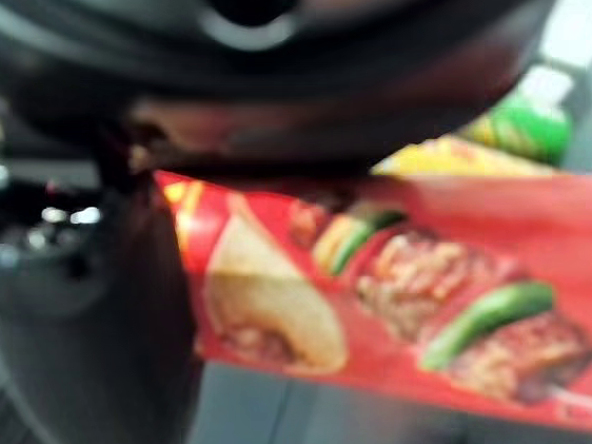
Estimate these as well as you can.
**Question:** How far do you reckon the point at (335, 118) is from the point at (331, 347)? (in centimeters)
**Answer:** ~5.2 centimetres

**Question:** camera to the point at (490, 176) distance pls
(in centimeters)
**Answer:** ~7.8 centimetres

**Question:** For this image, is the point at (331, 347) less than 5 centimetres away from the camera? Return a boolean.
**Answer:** false

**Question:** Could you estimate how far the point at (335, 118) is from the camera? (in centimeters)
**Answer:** ~5.3 centimetres

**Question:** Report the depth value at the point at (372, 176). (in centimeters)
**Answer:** ~7.8 centimetres

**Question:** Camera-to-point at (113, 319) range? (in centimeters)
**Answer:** ~5.9 centimetres

